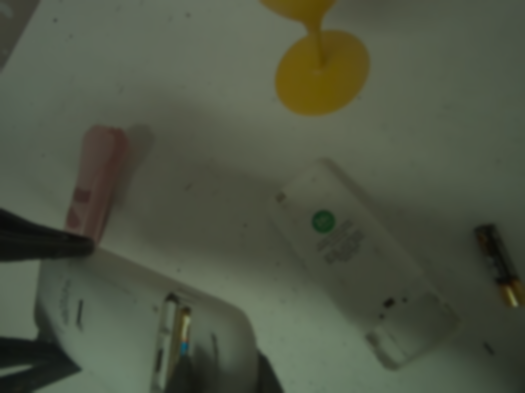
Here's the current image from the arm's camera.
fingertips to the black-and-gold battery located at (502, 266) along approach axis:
2.5 inches
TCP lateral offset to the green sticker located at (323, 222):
Right: 2.8 inches
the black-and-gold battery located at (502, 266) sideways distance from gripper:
Right: 6.2 inches
